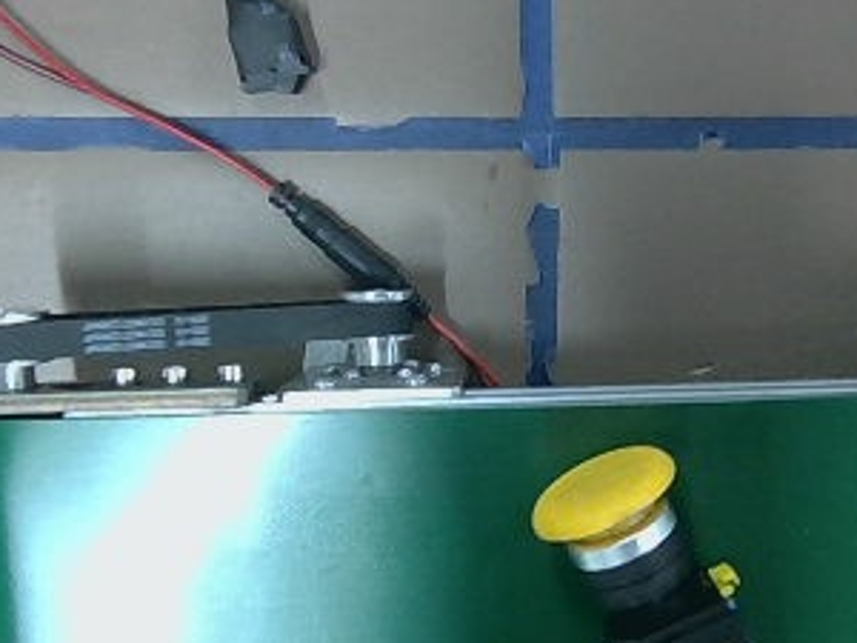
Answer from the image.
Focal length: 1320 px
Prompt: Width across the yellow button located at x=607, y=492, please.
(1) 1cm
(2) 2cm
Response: (2)

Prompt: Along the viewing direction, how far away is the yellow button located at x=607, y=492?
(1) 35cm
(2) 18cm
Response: (1)

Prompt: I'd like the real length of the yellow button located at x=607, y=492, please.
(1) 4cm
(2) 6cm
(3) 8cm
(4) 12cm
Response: (1)

